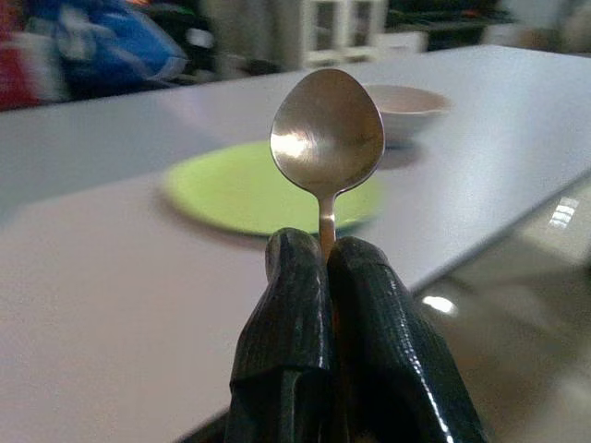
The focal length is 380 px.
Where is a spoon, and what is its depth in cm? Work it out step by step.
Position in the image: (328, 134)
Opposite edges: (270, 132), (363, 181)
Apparent span = sqrt((363 - 270)^2 + (181 - 132)^2) = 105 px
Real span: about 3.8 cm
Distance = focal length * real span / apparent span = 380 * 3.8 / 105 = 13.8 cm
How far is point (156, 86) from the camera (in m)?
0.90
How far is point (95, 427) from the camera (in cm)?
19.9
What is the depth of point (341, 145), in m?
0.13
